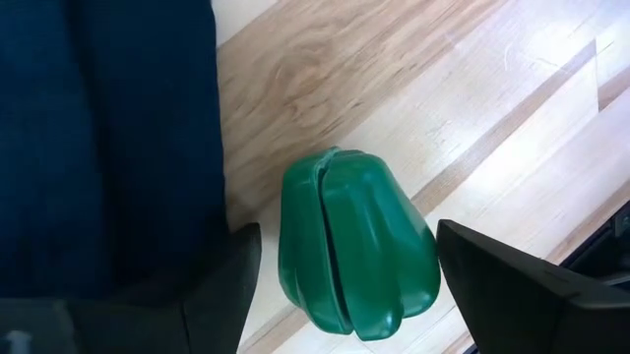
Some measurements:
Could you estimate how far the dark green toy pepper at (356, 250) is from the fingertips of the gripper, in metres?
approximately 0.021m

